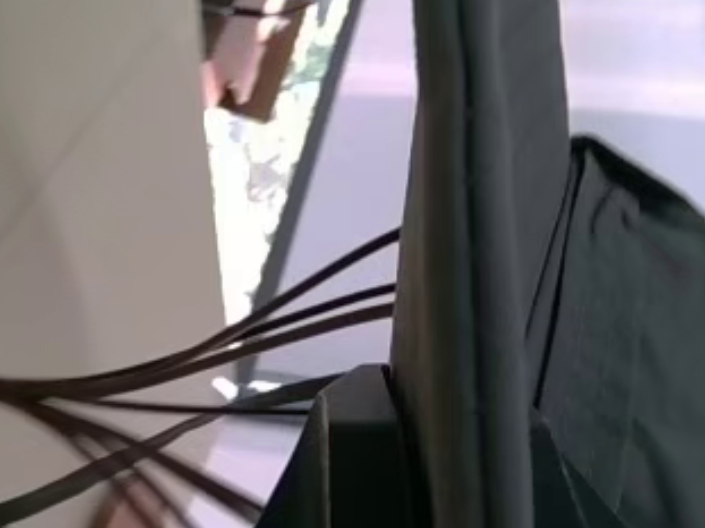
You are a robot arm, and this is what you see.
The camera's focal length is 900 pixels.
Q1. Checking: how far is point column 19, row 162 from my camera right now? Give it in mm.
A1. about 439 mm

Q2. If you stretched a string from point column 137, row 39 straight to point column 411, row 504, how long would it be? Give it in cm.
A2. about 56.7 cm

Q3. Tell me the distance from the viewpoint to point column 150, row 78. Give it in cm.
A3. about 62.1 cm

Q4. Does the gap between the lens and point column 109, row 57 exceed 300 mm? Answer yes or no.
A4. yes

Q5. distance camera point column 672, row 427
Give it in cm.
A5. about 15.3 cm

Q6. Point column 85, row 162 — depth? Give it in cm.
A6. about 52.4 cm

